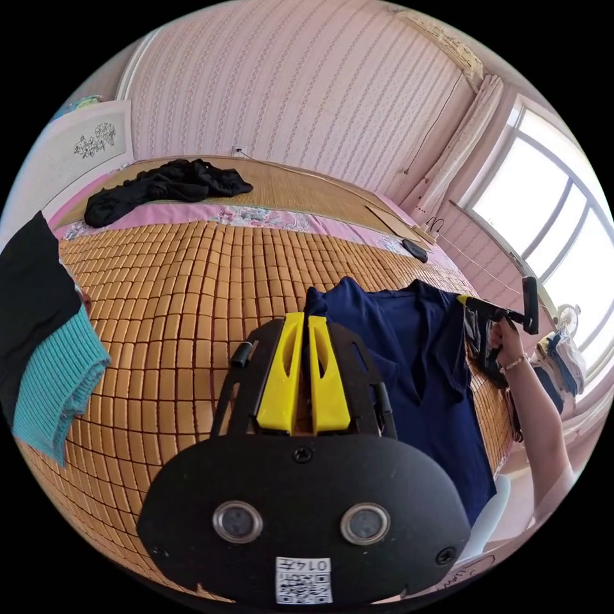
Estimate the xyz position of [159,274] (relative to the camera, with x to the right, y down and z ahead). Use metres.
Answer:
(-0.281, -0.073, 0.265)

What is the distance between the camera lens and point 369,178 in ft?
4.51

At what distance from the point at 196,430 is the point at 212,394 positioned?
0.05 metres

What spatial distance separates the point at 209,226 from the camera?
0.37 m

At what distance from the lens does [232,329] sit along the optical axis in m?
0.26

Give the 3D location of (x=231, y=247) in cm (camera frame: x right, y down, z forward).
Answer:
(-17.9, -15.1, 38.0)

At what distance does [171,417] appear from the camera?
0.16m

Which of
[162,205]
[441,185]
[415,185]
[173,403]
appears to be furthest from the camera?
[415,185]

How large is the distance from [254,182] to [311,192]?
28.6 centimetres

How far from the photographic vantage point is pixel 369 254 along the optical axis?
0.56 metres

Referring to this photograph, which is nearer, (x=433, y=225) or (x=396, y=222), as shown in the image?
(x=396, y=222)

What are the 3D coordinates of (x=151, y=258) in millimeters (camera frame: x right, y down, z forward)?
(-326, -112, 278)

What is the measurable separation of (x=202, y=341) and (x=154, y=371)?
8.1cm

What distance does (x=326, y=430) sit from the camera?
6.0 centimetres

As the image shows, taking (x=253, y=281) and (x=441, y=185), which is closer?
(x=253, y=281)

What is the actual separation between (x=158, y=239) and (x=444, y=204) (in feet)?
7.42

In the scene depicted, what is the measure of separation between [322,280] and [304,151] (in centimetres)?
137.3

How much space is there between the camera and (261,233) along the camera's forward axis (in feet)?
1.42

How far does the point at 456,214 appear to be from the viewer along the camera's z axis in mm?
1273

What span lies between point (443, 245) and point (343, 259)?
1.74m

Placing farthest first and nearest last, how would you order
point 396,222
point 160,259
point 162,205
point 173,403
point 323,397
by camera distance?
point 396,222 > point 162,205 > point 160,259 > point 173,403 > point 323,397

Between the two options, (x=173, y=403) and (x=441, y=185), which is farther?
(x=441, y=185)

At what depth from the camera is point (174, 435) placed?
0.479ft
